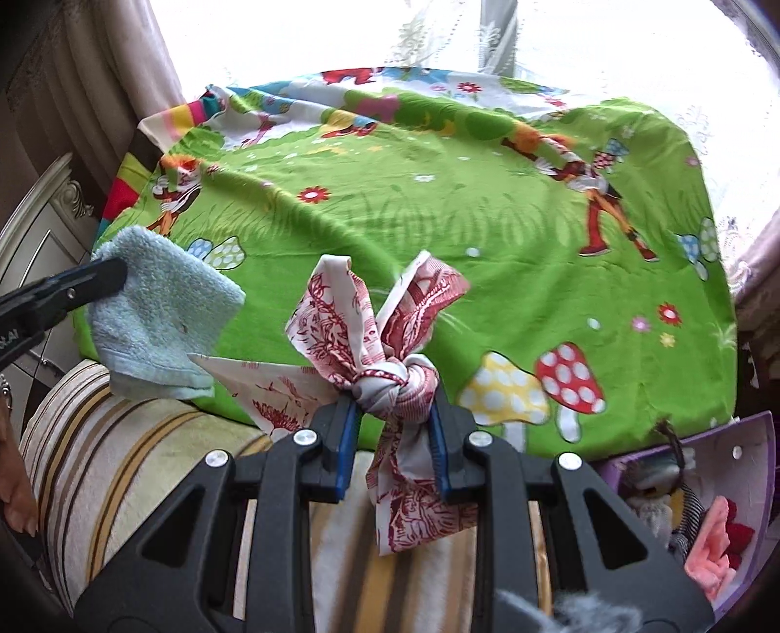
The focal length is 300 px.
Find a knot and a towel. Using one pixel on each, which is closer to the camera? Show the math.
Knot: pixel (391, 390), depth ≈ 9.7 cm
Towel: pixel (174, 304), depth ≈ 14.1 cm
Comparison: 9.7 < 14.1
Closer to the camera: knot
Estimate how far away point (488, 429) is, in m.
0.167
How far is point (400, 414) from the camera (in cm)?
9.8
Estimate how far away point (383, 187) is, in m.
0.312
